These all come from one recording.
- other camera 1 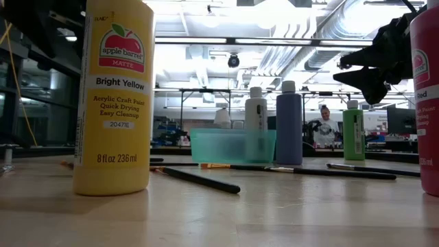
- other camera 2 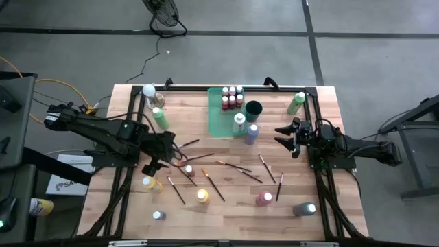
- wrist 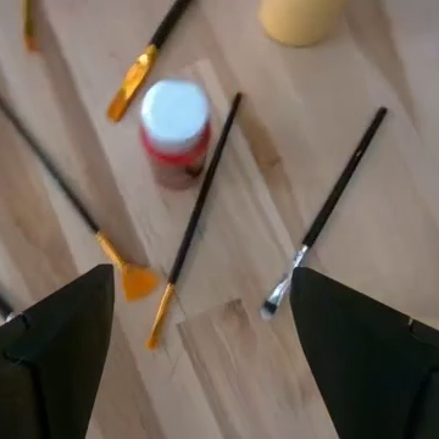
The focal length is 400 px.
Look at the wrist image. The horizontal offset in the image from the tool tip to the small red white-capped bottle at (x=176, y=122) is 8 millimetres left.
